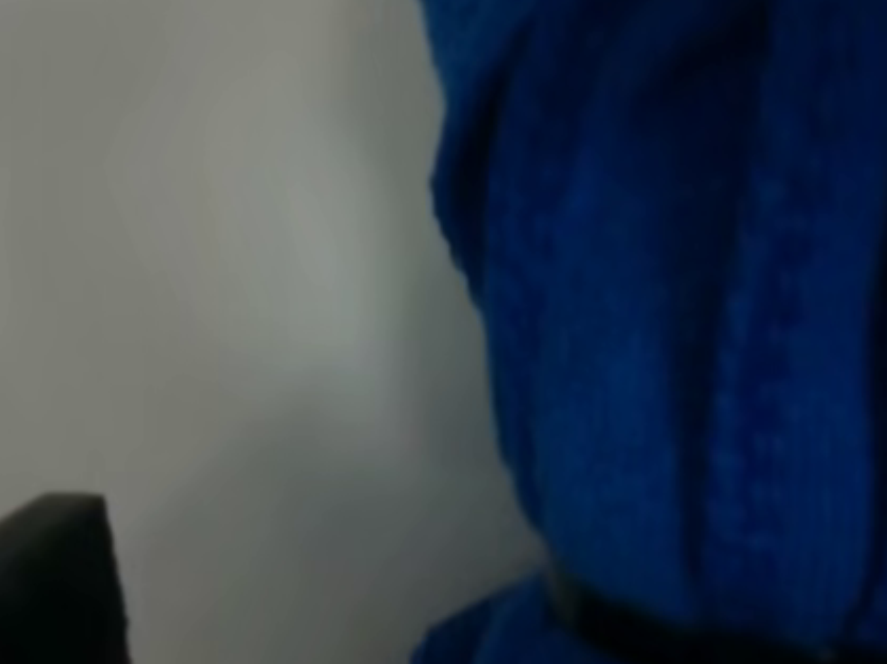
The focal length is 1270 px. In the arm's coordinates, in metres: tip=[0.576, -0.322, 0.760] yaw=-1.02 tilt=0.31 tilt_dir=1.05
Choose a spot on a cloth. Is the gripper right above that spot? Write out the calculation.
Cloth: pixel (839, 246)
Going straight down, the gripper lands at: (669, 603)
Error right in the picture ≈ 0.015 m
Error up in the picture ≈ 0.036 m
Picture right, in the arm's axes = (cos(yaw), sin(yaw)) = (cos(-1.02), sin(-1.02)) = (0.523, -0.852)
Picture up, in the arm's axes = (-sin(yaw), cos(yaw)) = (0.852, 0.523)
Move = error right * picture right + error up * picture up = 0.015 * (0.523, -0.852) + 0.036 * (0.852, 0.523) = (0.039, 0.006) m
New position = tip + move = (0.576, -0.322) + (0.039, 0.006) = (0.615, -0.316) m
Length of the move = sqrt(0.039^2 + 0.006^2) = 0.039 m
Lined up (within 0.02 m)? 0.039 >= 0.02, so no
